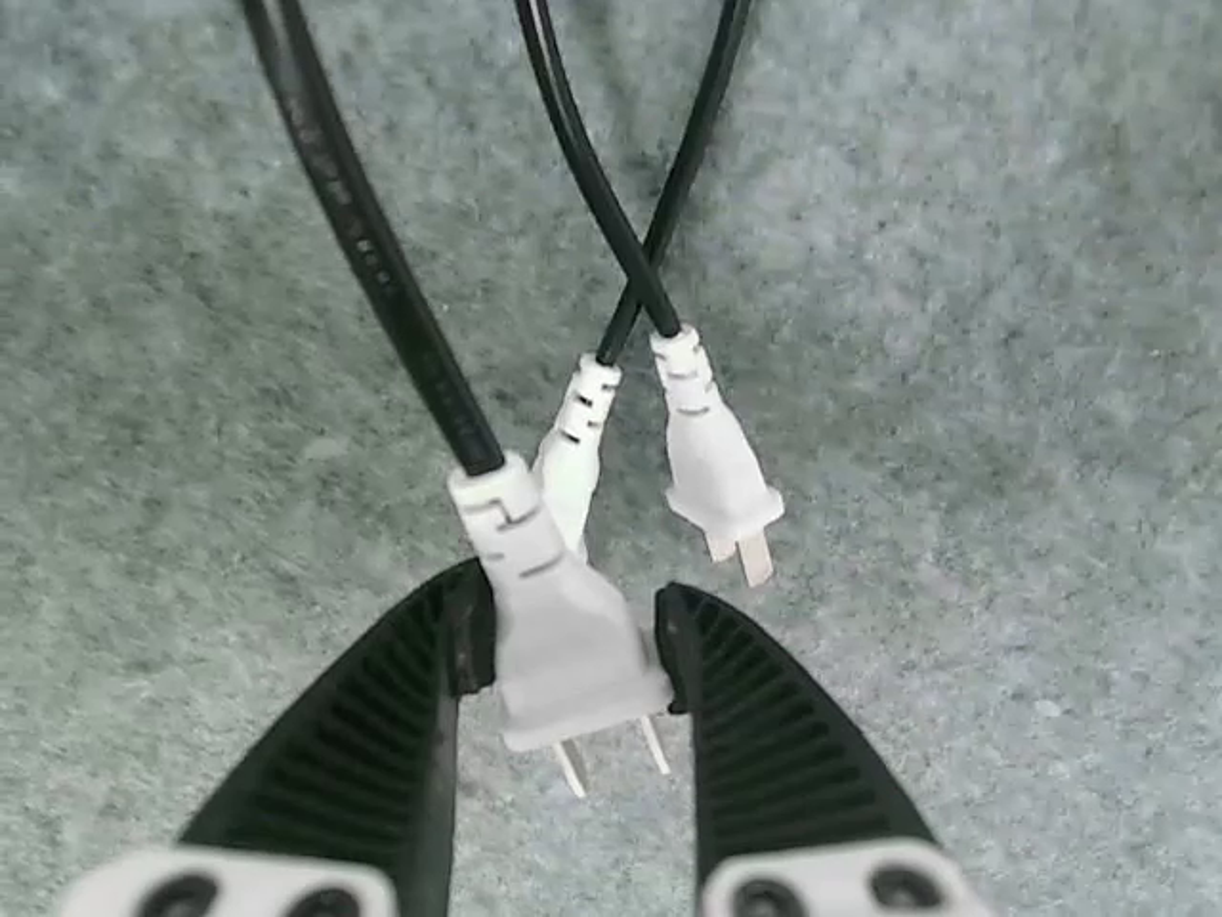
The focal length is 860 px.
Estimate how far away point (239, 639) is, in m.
0.19
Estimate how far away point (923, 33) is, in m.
0.15
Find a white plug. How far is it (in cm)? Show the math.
Pixel: (718, 491)
Edge pixels: (672, 476), (745, 438)
Size in the image = √((745 − 672)² + (476 − 438)²) = 82 px
Physical size ≈ 1.6 cm
Distance from the camera = focal length × physical size ÷ size in the image = 860 × 1.6 ÷ 82 = 16.8 cm
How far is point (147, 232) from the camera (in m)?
0.15
